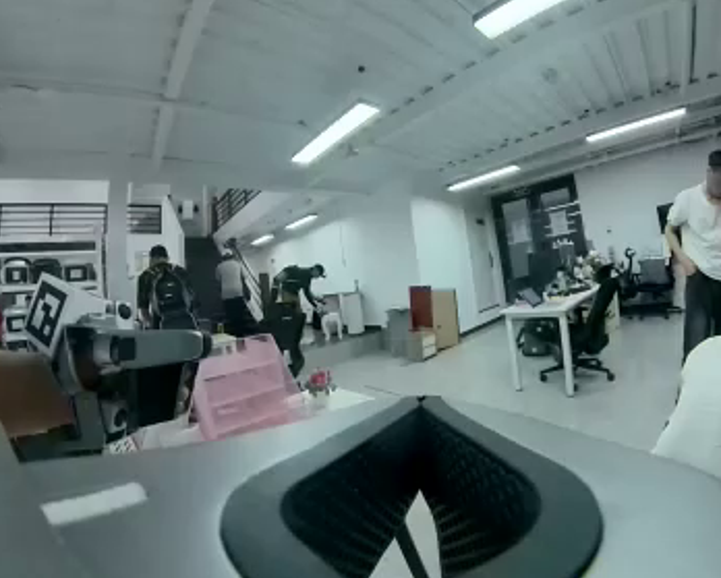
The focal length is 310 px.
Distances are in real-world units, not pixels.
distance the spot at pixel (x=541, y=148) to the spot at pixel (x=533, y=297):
247.2 cm.
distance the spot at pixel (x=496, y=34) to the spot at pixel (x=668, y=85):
286.1 cm.
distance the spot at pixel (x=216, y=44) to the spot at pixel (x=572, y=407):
369.2 cm.
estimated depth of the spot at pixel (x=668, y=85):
201.1 cm.
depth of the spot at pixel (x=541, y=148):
353.3 cm.
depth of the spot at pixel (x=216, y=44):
176.1 cm.
